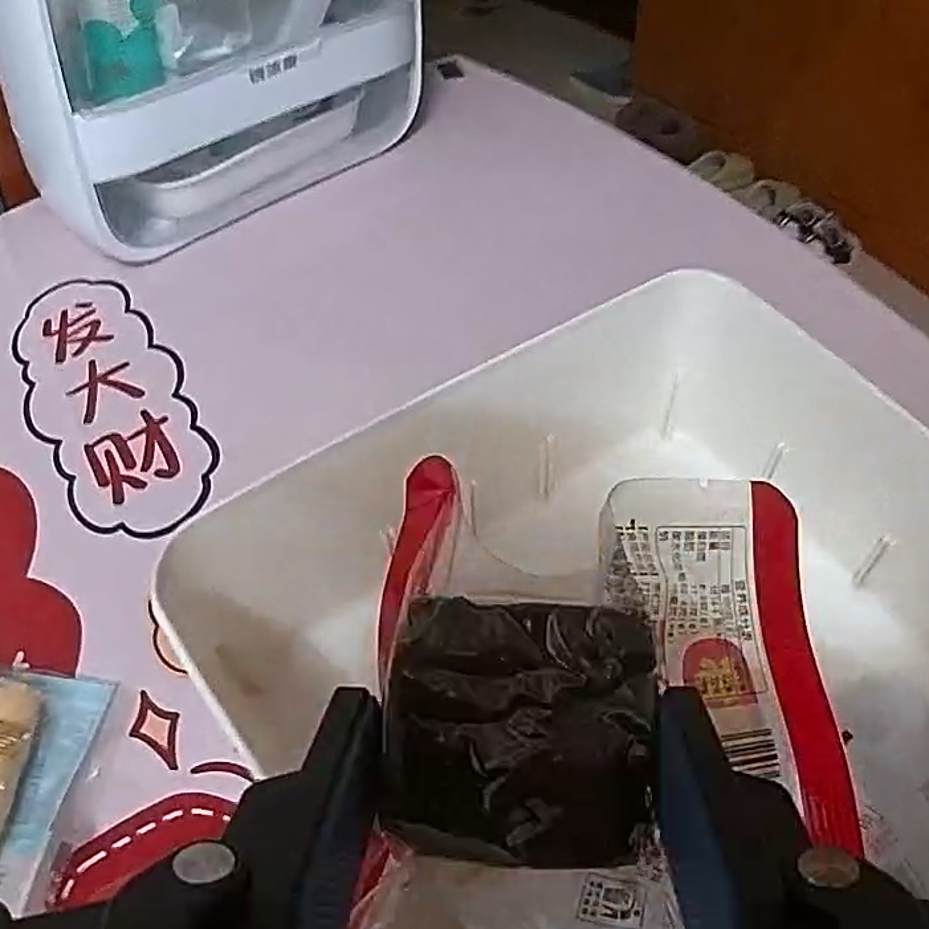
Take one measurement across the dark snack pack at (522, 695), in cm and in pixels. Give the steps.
Actual size: about 3.8 cm
Opposite edges: (513, 864), (528, 603)
Apparent size = sqrt((528 - 513)^2 + (864 - 603)^2) = 261 px
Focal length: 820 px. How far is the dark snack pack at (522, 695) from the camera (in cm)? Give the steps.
Depth = focal length * actual size / apparent size = 820 * 3.8 / 261 = 11.9 cm
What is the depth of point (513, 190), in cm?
51.8
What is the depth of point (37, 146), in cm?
40.6
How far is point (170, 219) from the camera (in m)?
0.446
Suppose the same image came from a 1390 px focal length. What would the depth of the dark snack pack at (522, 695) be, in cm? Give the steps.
Depth = focal length * actual size / apparent size = 1390 * 3.8 / 261 = 20.2 cm
